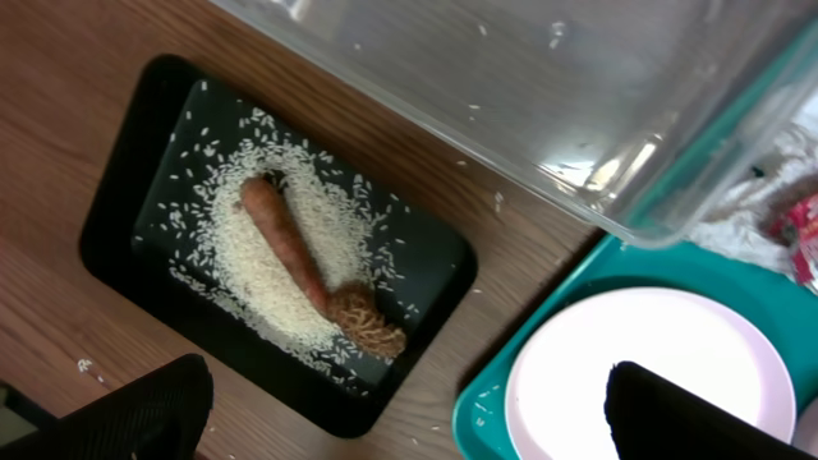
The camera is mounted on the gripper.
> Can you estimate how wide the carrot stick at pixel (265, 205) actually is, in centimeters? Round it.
2 centimeters
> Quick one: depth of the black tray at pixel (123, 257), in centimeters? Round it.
35 centimeters
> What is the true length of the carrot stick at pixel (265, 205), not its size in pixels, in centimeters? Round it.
11 centimeters
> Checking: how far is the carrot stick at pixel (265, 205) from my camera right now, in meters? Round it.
0.30 meters
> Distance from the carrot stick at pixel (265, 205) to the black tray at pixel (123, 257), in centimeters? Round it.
15 centimeters
